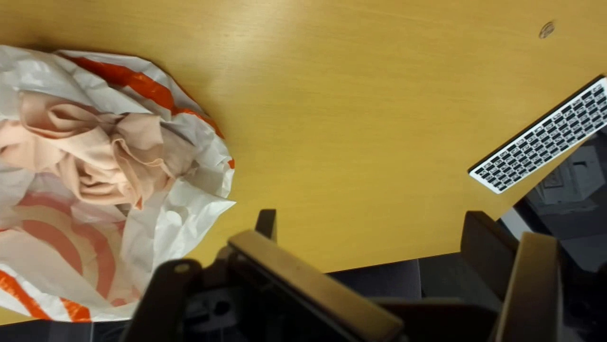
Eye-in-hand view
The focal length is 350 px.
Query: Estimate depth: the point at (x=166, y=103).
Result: about 15.6 inches
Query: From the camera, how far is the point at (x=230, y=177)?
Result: about 19.4 inches
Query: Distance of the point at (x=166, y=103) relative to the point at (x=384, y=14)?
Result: about 11.0 inches
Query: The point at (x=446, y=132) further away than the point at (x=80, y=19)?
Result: yes
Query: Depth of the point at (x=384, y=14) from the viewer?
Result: about 16.7 inches
